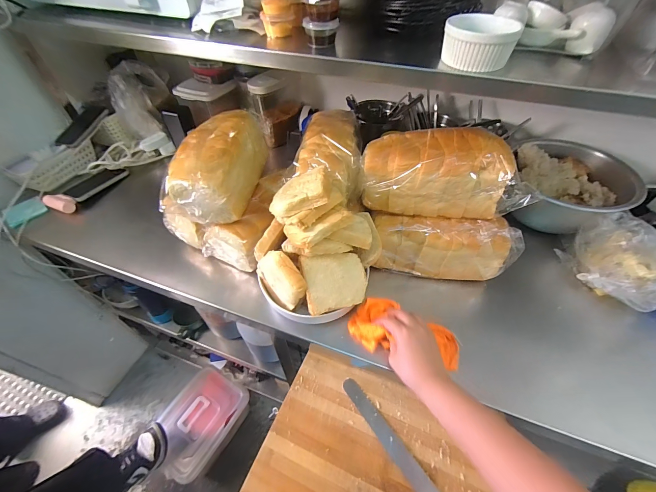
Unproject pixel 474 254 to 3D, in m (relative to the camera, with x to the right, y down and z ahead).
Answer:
(0.255, 0.015, 0.511)

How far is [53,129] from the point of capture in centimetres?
74.6

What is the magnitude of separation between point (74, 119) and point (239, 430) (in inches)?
46.86

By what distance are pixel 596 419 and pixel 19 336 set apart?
155.1cm

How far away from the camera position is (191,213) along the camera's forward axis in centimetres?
48.4

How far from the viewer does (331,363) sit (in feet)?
1.81

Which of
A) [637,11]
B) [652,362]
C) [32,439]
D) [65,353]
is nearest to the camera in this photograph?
[637,11]

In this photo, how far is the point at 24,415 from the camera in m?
1.17

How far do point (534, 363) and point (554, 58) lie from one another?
2.140 ft

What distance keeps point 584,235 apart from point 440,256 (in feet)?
0.94

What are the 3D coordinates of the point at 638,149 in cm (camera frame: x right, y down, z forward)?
(72.1, -22.3, 68.2)

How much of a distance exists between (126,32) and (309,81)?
0.47 m

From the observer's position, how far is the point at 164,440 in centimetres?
93.0

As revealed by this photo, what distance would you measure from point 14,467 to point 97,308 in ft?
2.34

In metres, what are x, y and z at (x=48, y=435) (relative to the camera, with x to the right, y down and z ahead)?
(-1.089, 0.740, 1.145)

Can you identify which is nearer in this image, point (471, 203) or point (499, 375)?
point (471, 203)

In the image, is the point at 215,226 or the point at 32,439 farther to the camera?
the point at 32,439

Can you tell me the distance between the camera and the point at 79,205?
2.346ft

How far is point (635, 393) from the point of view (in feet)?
1.88

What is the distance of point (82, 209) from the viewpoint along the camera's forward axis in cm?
72.3

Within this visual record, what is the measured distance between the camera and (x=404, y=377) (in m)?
0.42

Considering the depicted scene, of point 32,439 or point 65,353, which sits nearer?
point 65,353

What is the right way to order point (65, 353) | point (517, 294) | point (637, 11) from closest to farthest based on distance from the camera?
point (637, 11) → point (517, 294) → point (65, 353)
